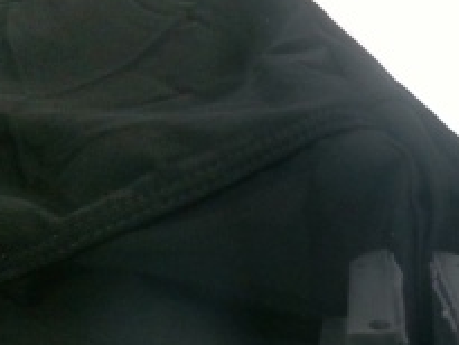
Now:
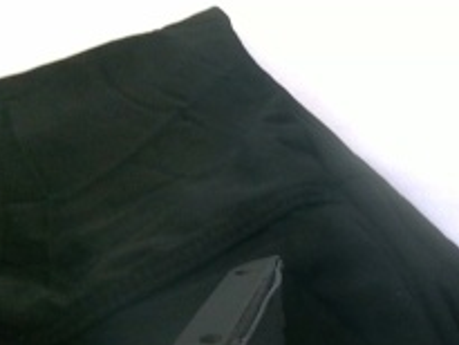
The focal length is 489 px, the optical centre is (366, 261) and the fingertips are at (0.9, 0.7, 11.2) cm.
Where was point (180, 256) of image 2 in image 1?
[190, 180]
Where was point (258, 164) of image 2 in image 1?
[279, 82]
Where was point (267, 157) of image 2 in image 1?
[289, 75]
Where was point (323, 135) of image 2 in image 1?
[354, 53]
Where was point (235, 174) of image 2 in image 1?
[253, 91]
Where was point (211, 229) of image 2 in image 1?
[227, 153]
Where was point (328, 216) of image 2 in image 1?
[359, 142]
